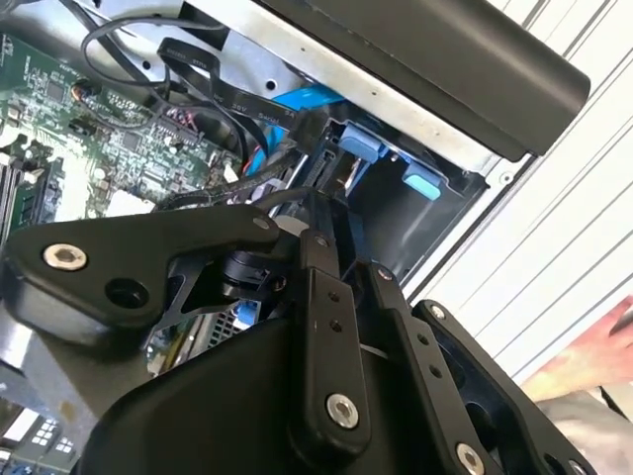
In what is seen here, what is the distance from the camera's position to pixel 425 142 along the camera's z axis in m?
0.144

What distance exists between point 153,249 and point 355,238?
79 mm

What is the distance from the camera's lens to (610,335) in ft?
1.614

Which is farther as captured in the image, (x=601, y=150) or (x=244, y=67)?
(x=601, y=150)

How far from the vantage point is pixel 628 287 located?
0.377 metres

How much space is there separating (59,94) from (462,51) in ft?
0.944

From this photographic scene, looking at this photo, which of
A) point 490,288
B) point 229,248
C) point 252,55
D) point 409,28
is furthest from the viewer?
point 490,288

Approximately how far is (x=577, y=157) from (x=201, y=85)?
292 millimetres

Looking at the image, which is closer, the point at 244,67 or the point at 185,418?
the point at 185,418

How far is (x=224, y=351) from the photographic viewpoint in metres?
0.075

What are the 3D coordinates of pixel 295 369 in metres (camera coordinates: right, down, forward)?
(-0.004, 0.026, 0.076)

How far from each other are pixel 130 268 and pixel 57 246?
0.013 m

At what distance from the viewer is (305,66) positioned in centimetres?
13.2

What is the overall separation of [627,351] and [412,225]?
1.544 ft

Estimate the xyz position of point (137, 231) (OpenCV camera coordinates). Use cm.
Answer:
(-3.8, -0.1, 8.4)

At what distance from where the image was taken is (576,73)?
136 mm

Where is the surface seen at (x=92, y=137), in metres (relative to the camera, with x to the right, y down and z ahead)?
(-0.172, -0.076, 0.300)

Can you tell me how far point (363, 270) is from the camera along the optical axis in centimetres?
13.0

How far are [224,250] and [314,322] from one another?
32 millimetres

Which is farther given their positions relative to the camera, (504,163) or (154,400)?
(504,163)

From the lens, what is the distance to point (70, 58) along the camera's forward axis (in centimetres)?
28.3

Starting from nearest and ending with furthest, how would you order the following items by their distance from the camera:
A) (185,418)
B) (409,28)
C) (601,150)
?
(185,418), (409,28), (601,150)

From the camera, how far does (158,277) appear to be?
7.6 cm
